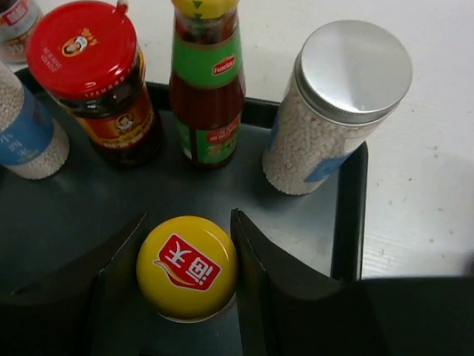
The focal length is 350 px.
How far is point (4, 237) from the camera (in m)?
0.305
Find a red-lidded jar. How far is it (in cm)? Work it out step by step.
Location: (84, 56)
Endpoints: (55, 99), (144, 71)
Size in pixels = √((144 - 55)² + (99 - 71)²) = 93 px
Actual size ≈ 5.7 cm
Distance from the camera = focal length · actual size / size in pixels = 350 · 5.7 / 93 = 21.5 cm
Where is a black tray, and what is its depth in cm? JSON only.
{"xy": [9, 229], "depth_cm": 30.7}
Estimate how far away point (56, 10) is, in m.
0.210
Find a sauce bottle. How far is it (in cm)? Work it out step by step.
Location: (206, 77)
Endpoints: (173, 63), (241, 62)
Size in pixels = √((241 - 173)² + (63 - 62)²) = 68 px
Actual size ≈ 3.8 cm
Distance from the camera = focal length · actual size / size in pixels = 350 · 3.8 / 68 = 19.6 cm
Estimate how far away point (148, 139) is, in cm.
29.4
